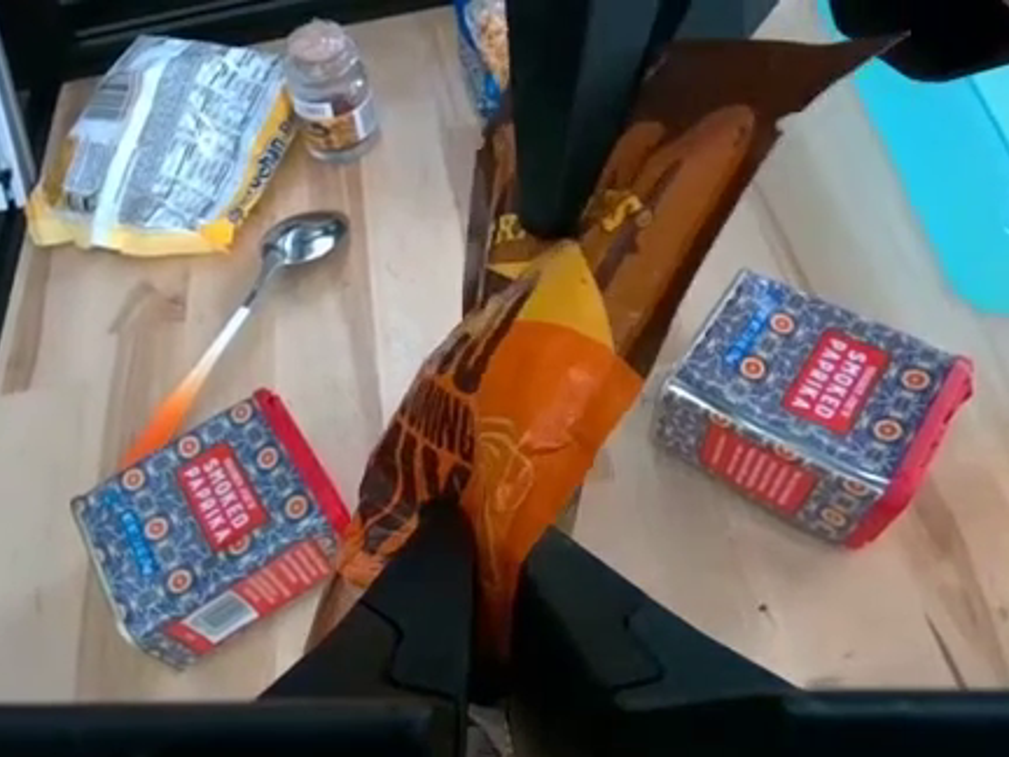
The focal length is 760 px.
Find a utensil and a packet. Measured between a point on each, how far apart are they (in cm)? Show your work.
Utensil: pixel (302, 237), depth ≈ 36.3 cm
Packet: pixel (174, 148), depth ≈ 37.6 cm
Difference across the image ≈ 8.1 cm
Depth difference = 37.6 - 36.3 = 1.3 cm
Distance = sqrt(difference across the image^2 + depth difference^2) = sqrt(8.1^2 + 1.3^2) = 8.2 cm
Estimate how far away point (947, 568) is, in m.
0.256
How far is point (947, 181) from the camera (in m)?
0.302
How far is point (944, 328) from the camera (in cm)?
30.1
